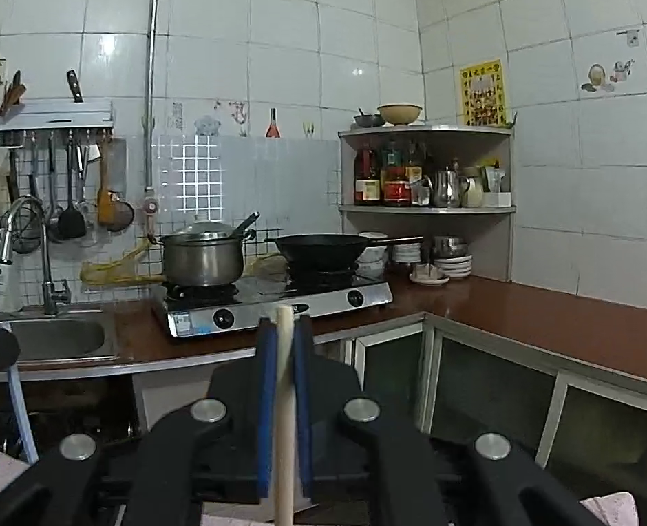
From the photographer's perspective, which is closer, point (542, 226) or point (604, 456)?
point (604, 456)

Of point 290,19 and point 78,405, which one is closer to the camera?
point 78,405

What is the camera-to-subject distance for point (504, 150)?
163.4 centimetres

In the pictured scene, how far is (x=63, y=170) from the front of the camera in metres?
1.169

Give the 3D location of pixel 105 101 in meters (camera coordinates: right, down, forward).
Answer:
(-0.759, -0.556, 1.259)

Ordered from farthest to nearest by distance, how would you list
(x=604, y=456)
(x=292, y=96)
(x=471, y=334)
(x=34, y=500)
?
(x=292, y=96) → (x=471, y=334) → (x=604, y=456) → (x=34, y=500)

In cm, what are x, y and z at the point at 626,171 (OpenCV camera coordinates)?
(108.5, -28.3, 119.0)

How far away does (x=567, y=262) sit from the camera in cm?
146.0

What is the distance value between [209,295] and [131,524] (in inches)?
46.10

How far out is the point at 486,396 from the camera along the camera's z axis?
4.015ft

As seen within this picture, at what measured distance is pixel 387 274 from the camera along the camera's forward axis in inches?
74.68

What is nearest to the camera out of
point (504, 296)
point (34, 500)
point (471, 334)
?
point (34, 500)

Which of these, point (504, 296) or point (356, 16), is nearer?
point (504, 296)

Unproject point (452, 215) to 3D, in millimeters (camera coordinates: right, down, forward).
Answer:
(607, -210, 1911)

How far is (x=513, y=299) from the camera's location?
4.779 ft

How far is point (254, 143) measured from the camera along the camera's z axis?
159.0cm

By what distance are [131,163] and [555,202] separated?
160.2cm

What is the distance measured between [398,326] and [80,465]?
50.94 inches

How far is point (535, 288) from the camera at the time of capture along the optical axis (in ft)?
5.190

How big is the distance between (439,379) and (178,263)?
933 mm

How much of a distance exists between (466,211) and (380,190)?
15.03 inches

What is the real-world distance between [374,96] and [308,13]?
0.497 m

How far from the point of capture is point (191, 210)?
4.888ft
